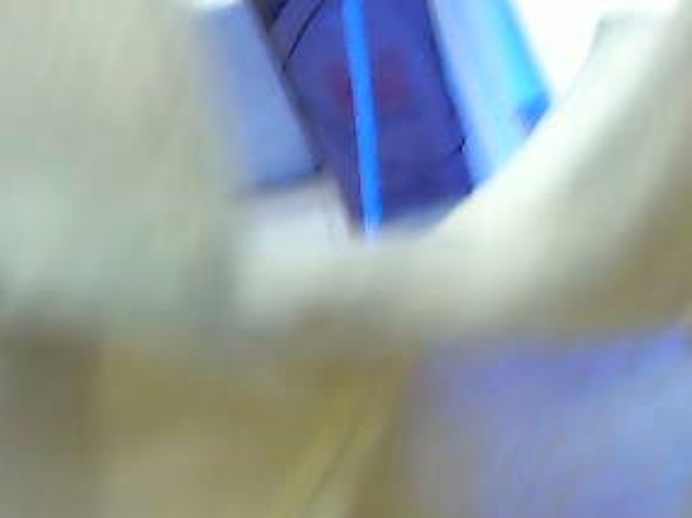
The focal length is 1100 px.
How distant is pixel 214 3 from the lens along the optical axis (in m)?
1.208

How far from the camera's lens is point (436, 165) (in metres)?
1.307

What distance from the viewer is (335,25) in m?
1.154

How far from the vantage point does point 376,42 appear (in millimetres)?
1150

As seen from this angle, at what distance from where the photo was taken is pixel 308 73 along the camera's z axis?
4.020ft

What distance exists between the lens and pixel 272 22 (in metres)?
1.171

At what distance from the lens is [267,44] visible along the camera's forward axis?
47.77 inches

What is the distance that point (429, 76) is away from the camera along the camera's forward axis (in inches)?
46.68

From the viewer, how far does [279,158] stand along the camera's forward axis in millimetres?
1402
